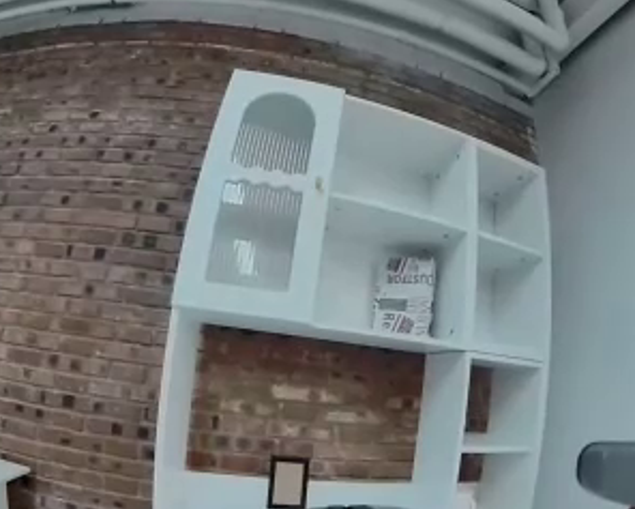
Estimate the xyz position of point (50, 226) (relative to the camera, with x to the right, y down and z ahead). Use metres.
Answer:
(-0.898, -0.140, 0.959)

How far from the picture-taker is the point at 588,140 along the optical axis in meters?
1.12

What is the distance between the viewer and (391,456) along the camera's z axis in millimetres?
892

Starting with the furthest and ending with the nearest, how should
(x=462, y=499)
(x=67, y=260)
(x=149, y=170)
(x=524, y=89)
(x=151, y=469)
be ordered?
(x=524, y=89) > (x=149, y=170) > (x=67, y=260) > (x=151, y=469) > (x=462, y=499)

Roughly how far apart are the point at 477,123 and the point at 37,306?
185.3 centimetres

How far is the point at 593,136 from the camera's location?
3.627ft

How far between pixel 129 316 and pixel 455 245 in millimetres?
984

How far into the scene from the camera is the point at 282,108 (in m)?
0.84

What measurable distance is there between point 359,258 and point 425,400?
0.48 metres

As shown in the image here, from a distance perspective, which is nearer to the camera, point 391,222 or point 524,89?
point 391,222

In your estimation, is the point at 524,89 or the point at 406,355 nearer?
the point at 406,355

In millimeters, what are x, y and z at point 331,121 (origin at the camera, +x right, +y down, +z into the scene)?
(33, -342, 837)

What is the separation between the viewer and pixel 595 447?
4.20 inches

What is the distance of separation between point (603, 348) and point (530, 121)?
3.920 feet

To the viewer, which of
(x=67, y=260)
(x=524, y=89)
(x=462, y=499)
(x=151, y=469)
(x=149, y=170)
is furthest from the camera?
(x=524, y=89)

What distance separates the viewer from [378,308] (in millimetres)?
933

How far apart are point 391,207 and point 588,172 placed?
3.204 ft

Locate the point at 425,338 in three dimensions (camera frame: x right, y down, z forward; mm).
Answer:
(259, 193, 727)

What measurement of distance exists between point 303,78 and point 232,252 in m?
0.93

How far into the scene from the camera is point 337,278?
96.7 cm

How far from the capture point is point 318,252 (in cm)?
72.3

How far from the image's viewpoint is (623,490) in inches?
3.28

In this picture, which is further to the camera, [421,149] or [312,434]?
[421,149]
